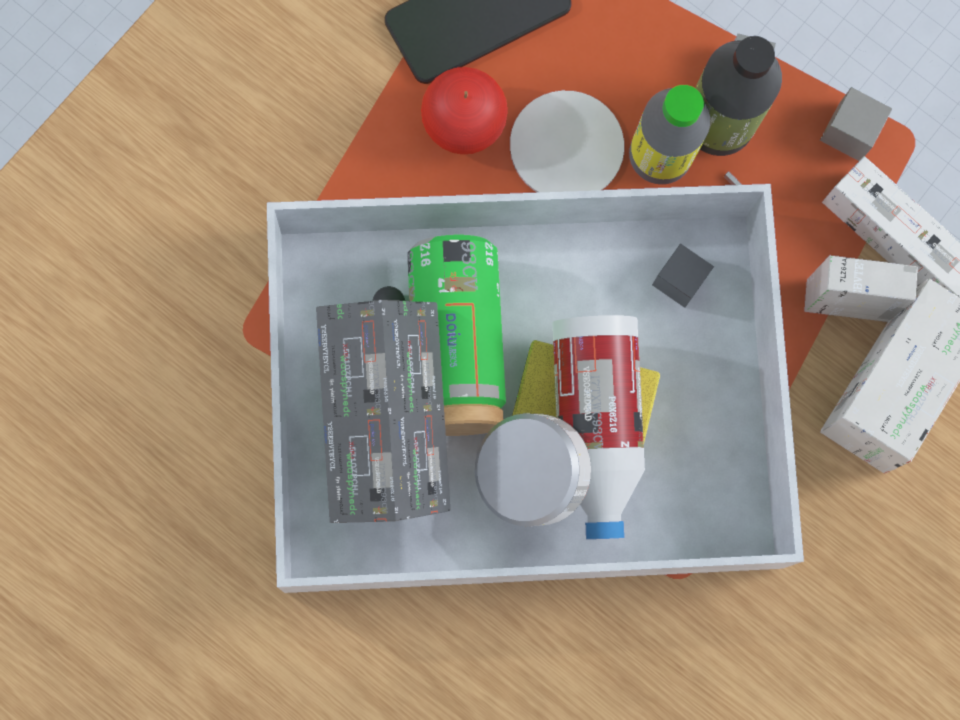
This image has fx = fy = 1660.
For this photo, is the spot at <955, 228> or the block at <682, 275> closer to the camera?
The block at <682, 275>
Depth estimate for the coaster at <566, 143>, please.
Around 1.40 m
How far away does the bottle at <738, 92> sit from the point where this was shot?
Around 1.29 m
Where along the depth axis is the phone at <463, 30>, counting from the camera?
Around 1.41 m
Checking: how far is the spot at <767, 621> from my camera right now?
Around 1.33 m
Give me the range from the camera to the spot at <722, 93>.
Around 1.30 m
